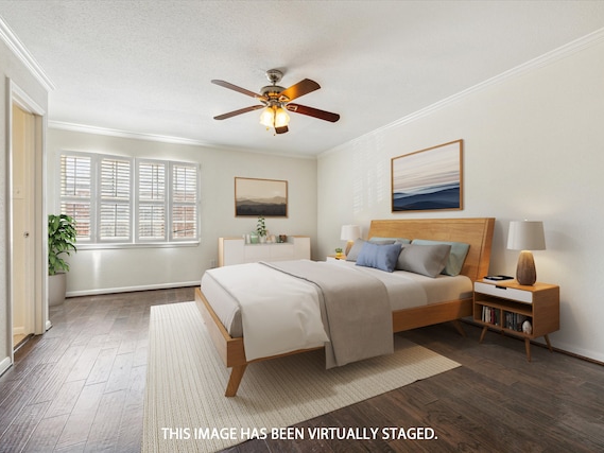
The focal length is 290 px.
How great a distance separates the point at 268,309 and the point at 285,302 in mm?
143

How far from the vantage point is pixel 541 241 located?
2622mm

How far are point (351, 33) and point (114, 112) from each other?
11.5ft

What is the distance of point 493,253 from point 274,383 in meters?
2.77

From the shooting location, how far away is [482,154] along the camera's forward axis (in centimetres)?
338

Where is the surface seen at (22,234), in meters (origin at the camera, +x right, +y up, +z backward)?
(-2.96, -0.09, -3.06)

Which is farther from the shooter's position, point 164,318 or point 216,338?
point 164,318

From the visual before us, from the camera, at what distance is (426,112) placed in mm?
3992

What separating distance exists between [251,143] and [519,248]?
15.0ft

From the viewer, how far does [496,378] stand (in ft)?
7.33

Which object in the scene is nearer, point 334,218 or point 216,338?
point 216,338

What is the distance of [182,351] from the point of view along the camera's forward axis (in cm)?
270

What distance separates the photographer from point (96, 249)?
480 centimetres

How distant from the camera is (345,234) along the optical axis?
513cm

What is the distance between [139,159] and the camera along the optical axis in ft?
16.8

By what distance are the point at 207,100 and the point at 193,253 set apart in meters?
2.95

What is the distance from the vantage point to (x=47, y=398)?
195 centimetres

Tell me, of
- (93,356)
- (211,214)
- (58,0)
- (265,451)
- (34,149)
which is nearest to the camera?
(265,451)

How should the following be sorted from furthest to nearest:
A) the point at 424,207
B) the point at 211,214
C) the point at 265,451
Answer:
the point at 211,214 → the point at 424,207 → the point at 265,451

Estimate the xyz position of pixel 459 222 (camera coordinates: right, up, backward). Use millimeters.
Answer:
(1893, 51, -3511)

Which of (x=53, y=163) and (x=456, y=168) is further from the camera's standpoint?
(x=53, y=163)

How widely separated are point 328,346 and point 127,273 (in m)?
4.25

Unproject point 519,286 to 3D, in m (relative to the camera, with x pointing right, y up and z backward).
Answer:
(1.96, -0.54, -2.62)
